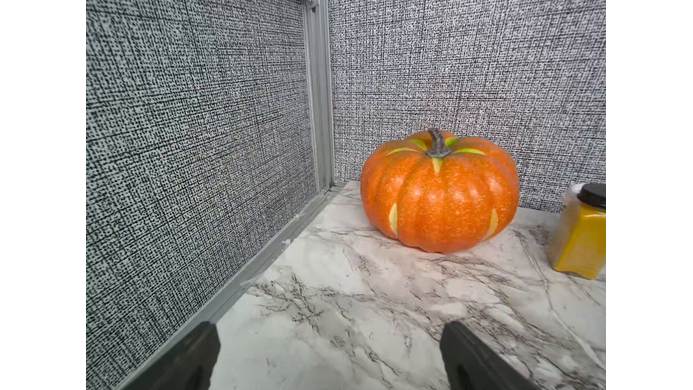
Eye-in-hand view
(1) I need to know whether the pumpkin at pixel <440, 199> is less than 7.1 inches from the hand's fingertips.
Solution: nope
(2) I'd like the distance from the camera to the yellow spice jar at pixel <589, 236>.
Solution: 10.7 inches
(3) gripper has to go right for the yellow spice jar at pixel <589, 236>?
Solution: yep
